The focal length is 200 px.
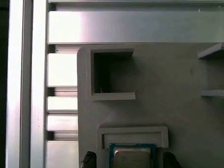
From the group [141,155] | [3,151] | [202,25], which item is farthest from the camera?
[3,151]

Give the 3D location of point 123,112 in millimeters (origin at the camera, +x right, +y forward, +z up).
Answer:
(10, 171, -25)

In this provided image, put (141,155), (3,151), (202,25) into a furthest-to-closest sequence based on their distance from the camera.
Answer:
(3,151) > (202,25) > (141,155)

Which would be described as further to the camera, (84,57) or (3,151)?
(3,151)

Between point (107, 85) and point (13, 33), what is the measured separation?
3.97 inches

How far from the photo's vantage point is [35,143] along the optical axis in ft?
0.590

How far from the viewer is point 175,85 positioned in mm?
170

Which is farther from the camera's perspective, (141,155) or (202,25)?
(202,25)

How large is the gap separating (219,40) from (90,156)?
151 mm

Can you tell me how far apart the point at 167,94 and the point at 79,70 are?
0.268 ft

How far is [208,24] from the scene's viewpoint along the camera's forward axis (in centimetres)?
17.7

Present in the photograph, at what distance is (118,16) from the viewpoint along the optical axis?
180 millimetres

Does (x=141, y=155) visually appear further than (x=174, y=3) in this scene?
No

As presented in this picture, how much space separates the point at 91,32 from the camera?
18.1 cm

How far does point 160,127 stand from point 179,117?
0.023 metres

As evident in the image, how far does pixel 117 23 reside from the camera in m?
0.180

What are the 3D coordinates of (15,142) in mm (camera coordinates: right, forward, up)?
(-88, 180, -53)

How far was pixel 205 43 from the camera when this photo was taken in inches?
6.77

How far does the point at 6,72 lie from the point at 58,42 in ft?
3.329

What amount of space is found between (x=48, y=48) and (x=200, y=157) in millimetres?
170

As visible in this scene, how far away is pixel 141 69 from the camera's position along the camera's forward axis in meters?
0.172

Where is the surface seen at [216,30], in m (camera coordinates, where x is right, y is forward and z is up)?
(0.097, 0.176, 0.050)

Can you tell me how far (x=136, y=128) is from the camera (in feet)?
0.527
